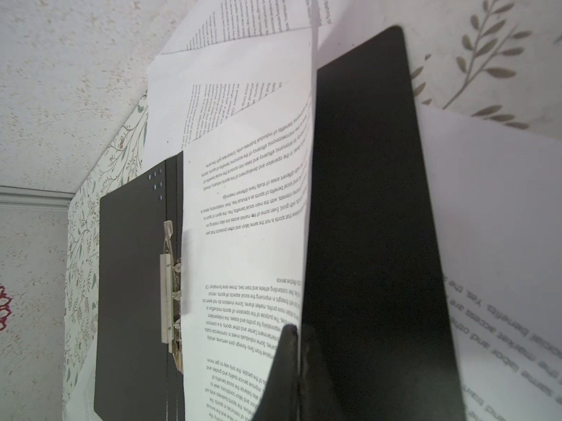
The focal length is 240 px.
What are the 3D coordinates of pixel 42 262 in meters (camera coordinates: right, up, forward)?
(-0.578, -0.117, 0.626)

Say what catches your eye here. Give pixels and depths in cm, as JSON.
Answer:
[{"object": "sheet", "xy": [249, 237], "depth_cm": 17.8}]

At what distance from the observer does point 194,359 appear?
21.5 centimetres

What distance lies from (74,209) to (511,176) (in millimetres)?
743

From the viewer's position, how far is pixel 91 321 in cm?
43.9

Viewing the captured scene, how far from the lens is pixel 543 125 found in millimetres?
80

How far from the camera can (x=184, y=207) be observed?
0.243 meters

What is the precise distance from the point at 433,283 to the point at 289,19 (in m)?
0.185

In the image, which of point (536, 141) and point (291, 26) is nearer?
point (536, 141)

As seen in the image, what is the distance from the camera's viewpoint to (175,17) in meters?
0.303

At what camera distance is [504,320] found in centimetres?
8.4

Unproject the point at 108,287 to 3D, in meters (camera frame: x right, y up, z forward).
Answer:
(-0.258, -0.109, 0.380)

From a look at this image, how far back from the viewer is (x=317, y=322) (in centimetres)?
13.7

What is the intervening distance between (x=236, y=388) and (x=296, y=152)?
16.6cm

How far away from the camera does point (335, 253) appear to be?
0.132 meters

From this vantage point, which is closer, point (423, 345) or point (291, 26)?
point (423, 345)

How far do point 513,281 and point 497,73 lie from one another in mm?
79

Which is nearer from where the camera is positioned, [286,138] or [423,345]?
[423,345]
